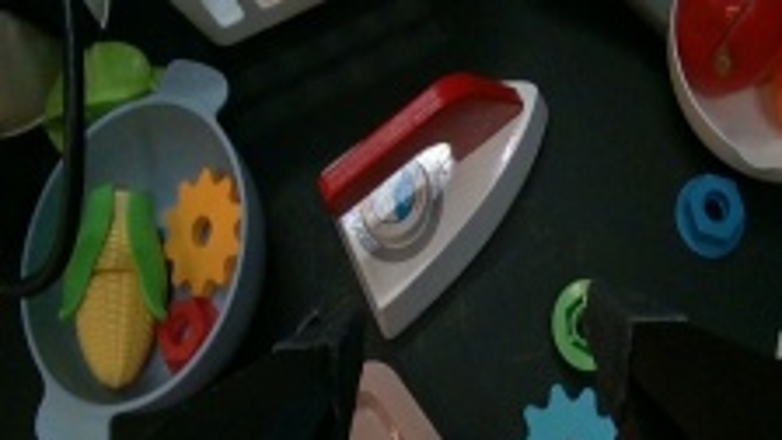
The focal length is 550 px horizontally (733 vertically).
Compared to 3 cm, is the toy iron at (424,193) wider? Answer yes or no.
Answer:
yes
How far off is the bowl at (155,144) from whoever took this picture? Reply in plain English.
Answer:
Around 29.0 cm.
